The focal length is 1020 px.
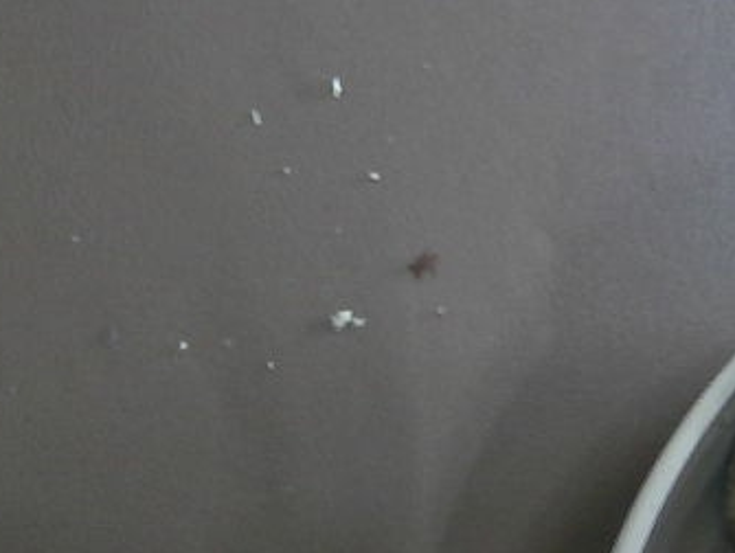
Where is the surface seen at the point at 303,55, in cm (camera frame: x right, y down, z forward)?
(-1.1, -3.9, 18.4)

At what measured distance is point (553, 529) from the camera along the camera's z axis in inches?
7.28

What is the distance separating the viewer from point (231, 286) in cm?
17.6

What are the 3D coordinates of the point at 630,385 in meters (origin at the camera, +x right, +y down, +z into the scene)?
(0.051, 0.021, 0.193)

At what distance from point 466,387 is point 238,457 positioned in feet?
0.137

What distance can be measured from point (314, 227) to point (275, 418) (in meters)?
0.034

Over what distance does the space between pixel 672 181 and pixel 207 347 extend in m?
0.097

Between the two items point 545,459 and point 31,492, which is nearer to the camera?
point 31,492

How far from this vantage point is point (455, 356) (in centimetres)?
18.4

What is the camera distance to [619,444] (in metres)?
0.190

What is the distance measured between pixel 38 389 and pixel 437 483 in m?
0.068

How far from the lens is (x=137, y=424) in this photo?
0.557 ft

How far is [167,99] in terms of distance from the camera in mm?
177

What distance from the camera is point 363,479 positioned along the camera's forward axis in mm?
177

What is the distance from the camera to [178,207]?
175 mm

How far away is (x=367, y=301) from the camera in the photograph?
0.595 ft

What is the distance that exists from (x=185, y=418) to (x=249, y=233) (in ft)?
0.107

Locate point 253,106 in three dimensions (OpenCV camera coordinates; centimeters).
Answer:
(-1.9, -2.9, 18.1)

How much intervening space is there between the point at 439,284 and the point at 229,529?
0.055m
